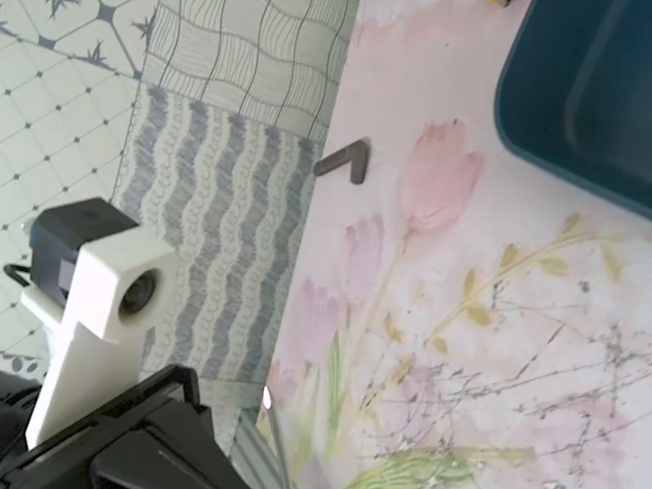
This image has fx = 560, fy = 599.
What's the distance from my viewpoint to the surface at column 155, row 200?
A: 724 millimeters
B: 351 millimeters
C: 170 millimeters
A
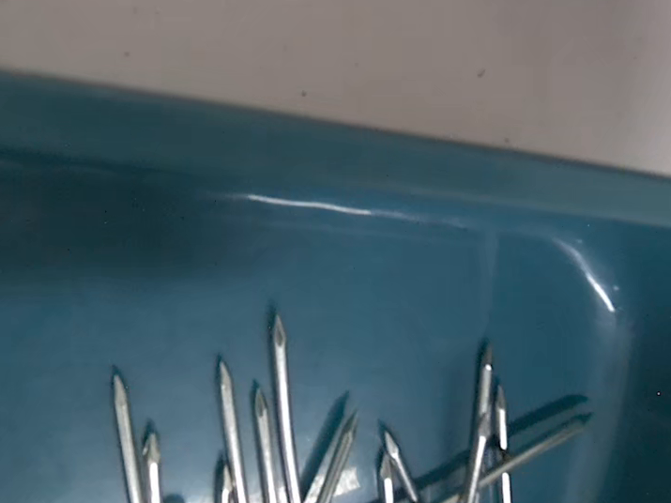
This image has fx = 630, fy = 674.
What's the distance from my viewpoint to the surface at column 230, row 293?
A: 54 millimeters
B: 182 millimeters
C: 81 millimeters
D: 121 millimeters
D
